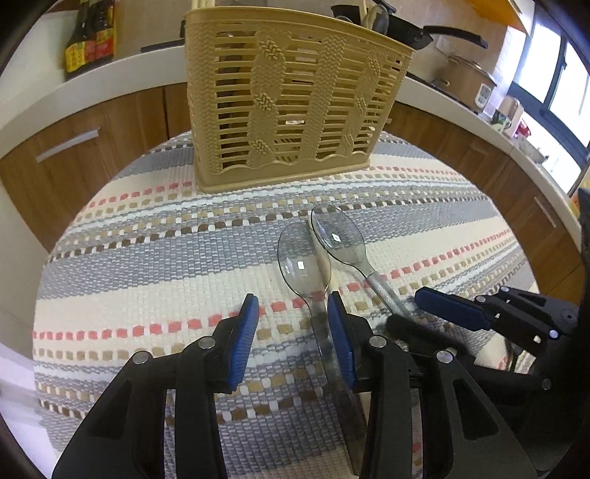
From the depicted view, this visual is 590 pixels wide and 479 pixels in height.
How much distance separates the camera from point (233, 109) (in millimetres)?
128

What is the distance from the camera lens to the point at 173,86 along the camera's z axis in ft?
0.68

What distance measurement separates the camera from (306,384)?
107 mm

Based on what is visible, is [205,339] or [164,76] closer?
[205,339]

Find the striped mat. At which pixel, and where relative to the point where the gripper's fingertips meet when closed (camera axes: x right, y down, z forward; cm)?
(147, 258), offset (-10.3, -2.5, 0.5)

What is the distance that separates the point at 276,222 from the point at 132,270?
0.369ft

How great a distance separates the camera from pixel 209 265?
0.14 meters

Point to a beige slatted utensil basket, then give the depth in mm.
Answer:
[291,92], 131 mm

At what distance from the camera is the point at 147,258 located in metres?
0.14

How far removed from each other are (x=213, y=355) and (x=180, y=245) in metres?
0.10

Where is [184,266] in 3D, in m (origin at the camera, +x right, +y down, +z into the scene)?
(-0.073, 0.014, 0.137)

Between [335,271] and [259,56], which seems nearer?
[259,56]

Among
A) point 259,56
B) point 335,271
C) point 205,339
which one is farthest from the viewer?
point 335,271

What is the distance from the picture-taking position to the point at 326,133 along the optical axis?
174 mm

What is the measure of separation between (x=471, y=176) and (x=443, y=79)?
57.3 centimetres

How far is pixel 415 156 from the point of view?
288 millimetres

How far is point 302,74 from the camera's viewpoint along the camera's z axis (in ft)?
0.40

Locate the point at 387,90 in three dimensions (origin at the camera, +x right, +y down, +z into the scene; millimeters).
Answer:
(84, -139, 159)

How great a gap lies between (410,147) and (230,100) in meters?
0.29
